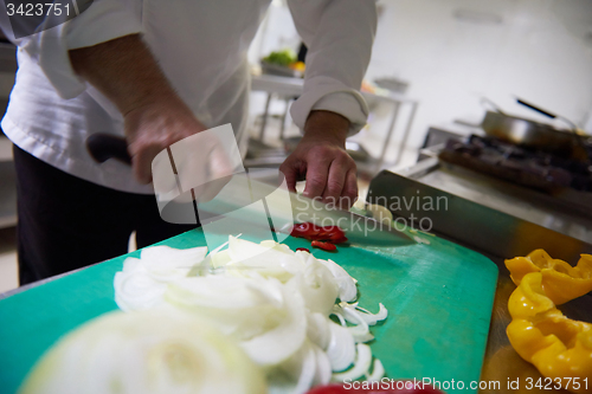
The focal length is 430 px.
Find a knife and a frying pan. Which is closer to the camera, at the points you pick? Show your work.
Knife: at (271, 198), depth: about 46.8 cm
Frying pan: at (535, 133), depth: about 100.1 cm
Compare the depths: 46.8 < 100.1
Answer: knife
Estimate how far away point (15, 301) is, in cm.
31.6
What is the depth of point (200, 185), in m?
0.339
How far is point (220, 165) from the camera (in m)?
0.334
